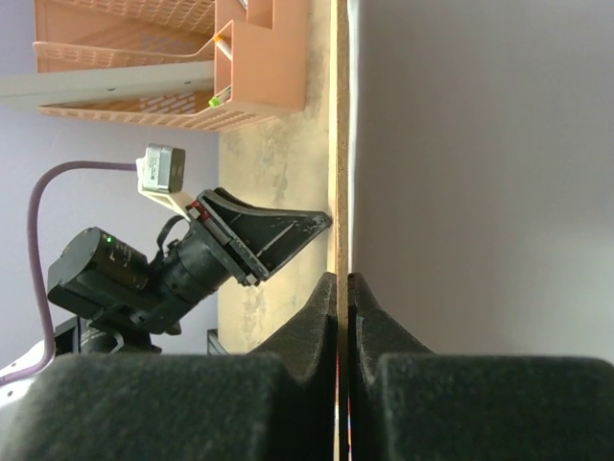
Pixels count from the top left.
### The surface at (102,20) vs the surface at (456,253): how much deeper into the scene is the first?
Approx. 37.0 cm

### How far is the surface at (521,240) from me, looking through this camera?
Approx. 24.6 cm

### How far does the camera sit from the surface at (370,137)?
Approx. 37.0 cm

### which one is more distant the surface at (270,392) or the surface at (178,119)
The surface at (178,119)

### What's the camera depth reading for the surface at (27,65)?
Approx. 70.0 cm

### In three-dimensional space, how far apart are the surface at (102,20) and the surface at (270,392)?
Approx. 76.9 cm

